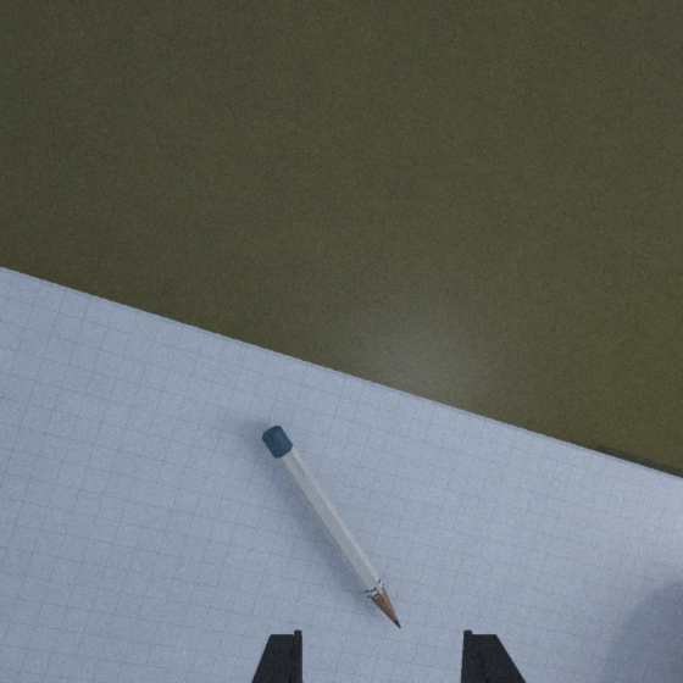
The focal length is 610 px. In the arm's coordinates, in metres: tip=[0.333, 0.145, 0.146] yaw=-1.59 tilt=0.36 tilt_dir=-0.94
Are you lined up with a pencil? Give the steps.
Pencil: pixel (328, 518)
Where the gripper would land: (264, 476)
Error right in the picture: about 0.027 m
Error up in the picture: about -0.018 m
Picture right, in the arm's axes = (cos(yaw), sin(yaw)) = (cos(-1.59), sin(-1.59)) = (-0.019, -1.000)
Picture up, in the arm's axes = (-sin(yaw), cos(yaw)) = (1.000, -0.019)
Move = error right * picture right + error up * picture up = 0.027 * (-0.019, -1.000) + (-0.018) * (1.000, -0.019) = (-0.019, -0.027) m
New position = tip + move = (0.333, 0.145) + (-0.019, -0.027) = (0.314, 0.118) m
Distance to move = sqrt((-0.019)^2 + (-0.027)^2) = 0.033 m
Lined up (within 0.02 m)? 0.033 >= 0.02, so no
